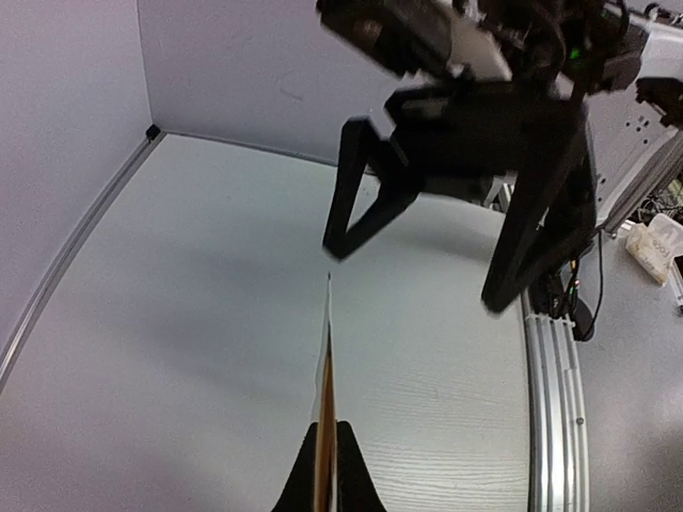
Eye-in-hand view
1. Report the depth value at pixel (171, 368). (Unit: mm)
399 millimetres or so.
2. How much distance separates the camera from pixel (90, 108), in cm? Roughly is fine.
Its depth is about 47 centimetres.
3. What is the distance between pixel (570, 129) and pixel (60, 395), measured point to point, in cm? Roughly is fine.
About 54 centimetres apart.
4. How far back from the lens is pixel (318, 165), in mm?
Estimated at 663 millimetres.
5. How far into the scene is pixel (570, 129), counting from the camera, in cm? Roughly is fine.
12 centimetres or so.
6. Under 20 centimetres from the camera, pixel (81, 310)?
no
